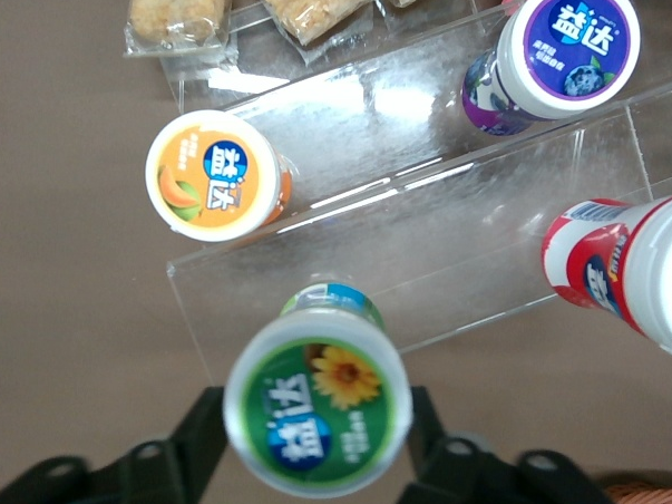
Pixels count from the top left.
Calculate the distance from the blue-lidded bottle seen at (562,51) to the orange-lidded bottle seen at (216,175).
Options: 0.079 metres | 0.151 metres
0.151 metres
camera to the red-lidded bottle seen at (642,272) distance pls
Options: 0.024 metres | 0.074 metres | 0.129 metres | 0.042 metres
0.129 metres
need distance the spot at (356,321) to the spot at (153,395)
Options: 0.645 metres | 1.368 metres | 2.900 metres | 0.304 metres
0.304 metres
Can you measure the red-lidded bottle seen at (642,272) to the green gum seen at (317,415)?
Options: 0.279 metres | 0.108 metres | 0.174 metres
0.108 metres
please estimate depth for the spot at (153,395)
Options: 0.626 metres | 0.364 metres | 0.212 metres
0.364 metres
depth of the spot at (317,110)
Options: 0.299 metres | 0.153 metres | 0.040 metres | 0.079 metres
0.299 metres
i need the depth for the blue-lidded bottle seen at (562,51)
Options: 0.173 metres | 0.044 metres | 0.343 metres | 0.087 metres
0.173 metres
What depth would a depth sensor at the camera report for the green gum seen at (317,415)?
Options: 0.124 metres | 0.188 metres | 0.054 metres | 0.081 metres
0.124 metres
